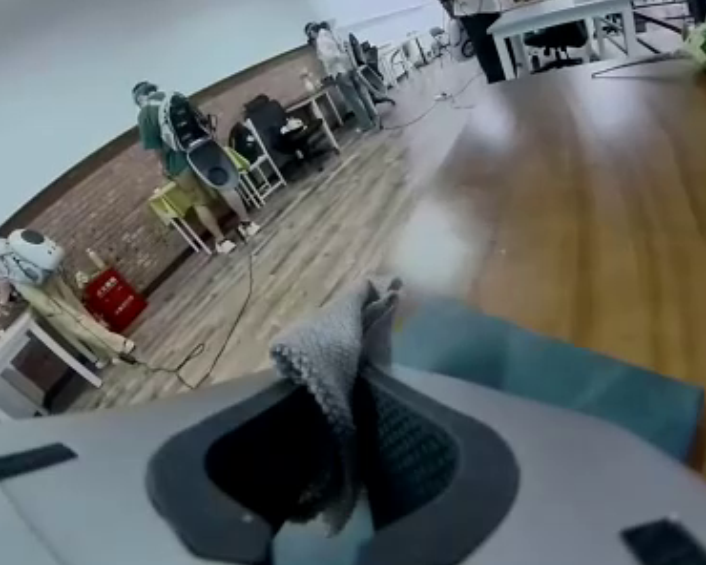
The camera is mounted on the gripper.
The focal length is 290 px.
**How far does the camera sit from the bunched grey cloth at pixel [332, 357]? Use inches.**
3.4 in

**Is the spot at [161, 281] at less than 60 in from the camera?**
No

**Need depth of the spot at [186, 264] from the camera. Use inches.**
106.0 in

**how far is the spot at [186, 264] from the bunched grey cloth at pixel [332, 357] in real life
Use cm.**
310.7 cm

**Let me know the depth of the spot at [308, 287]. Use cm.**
156.5 cm

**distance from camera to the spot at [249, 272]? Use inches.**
78.5 in

